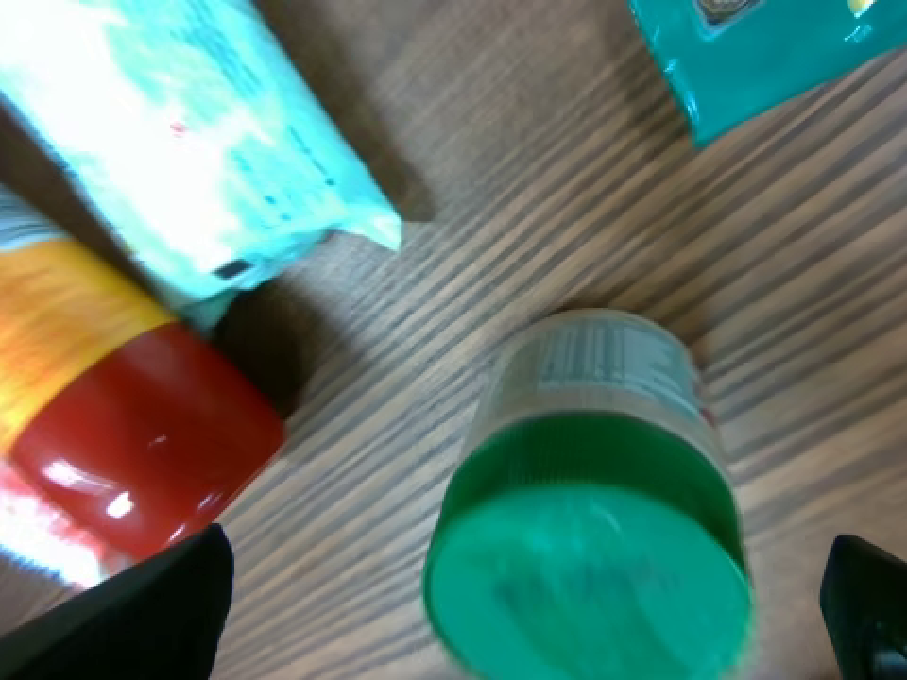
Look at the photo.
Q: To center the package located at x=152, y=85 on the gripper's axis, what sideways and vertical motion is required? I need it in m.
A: 0.087 m to the left; 0.066 m up
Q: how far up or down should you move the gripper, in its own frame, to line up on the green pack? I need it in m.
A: 0.072 m up
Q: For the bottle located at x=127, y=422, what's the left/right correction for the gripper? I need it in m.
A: 0.105 m to the left
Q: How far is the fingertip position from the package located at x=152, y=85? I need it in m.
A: 0.135 m
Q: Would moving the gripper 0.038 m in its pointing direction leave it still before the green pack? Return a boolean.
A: True
